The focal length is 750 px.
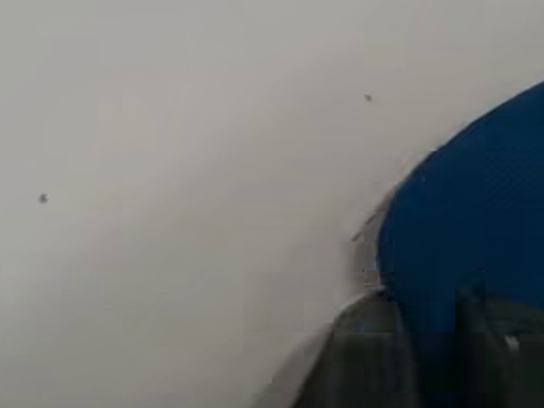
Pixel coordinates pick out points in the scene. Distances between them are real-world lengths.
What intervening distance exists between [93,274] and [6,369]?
1.6 cm

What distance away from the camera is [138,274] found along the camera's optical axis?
10.3cm

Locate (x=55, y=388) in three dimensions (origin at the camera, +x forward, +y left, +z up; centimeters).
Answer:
(9.6, 2.7, -2.3)

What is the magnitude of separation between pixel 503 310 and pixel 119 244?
53 millimetres

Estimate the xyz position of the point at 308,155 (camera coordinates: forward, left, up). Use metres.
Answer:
(0.114, -0.006, 0.007)

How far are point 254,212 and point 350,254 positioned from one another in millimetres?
15

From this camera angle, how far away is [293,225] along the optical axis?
0.11 metres

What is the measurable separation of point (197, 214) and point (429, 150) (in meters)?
0.04

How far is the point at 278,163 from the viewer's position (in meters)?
0.11

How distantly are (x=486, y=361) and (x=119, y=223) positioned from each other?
0.184ft

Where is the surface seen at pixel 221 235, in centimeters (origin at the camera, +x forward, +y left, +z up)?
(10.7, 0.7, -0.5)

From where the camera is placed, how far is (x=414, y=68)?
0.12 meters

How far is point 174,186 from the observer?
0.11 metres

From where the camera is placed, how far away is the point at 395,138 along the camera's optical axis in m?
0.12

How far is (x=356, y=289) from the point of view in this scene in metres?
0.10

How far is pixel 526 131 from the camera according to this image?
109 mm

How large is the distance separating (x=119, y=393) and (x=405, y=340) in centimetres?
3.9

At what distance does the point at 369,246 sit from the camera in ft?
0.35
